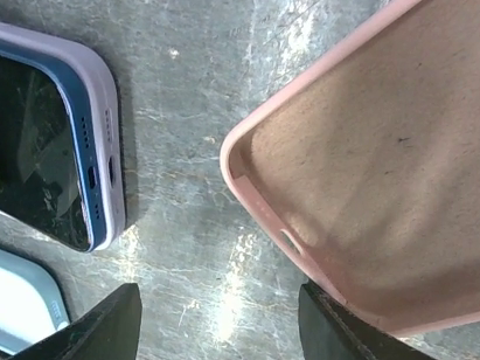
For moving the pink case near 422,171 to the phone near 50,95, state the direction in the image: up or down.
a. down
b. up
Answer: b.
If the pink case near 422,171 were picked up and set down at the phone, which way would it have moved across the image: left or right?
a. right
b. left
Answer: b.
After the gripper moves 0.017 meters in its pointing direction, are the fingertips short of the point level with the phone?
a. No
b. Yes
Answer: b.
